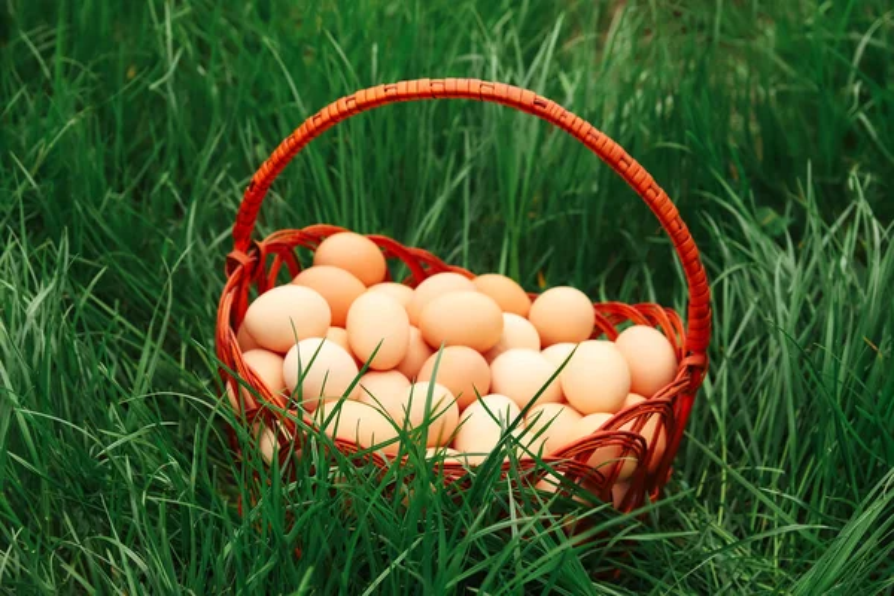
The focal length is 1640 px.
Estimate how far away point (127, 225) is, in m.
1.211
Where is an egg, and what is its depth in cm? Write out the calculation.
Position in the image: (286, 316)
Opposite edges: (245, 325), (328, 307)
Span in pixels = sqrt((328 - 245)^2 + (325 - 307)^2) = 85 px
Actual span ≈ 5.7 cm
Depth = focal length * actual span / span in pixels = 1640 * 5.7 / 85 = 110.0 cm
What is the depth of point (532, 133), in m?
1.279
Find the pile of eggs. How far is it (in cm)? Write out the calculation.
Position in the image: (444, 358)
Opposite edges: (239, 331), (663, 385)
Span in pixels = sqrt((663 - 239)^2 + (385 - 331)^2) = 427 px
Actual span ≈ 28.4 cm
Depth = focal length * actual span / span in pixels = 1640 * 28.4 / 427 = 109.1 cm
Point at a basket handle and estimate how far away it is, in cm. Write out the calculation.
Position in the image: (525, 106)
Opposite edges: (306, 119), (686, 227)
Span in pixels = sqrt((686 - 306)^2 + (227 - 119)^2) = 395 px
Actual span ≈ 25.0 cm
Depth = focal length * actual span / span in pixels = 1640 * 25.0 / 395 = 103.8 cm
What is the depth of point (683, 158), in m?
1.293
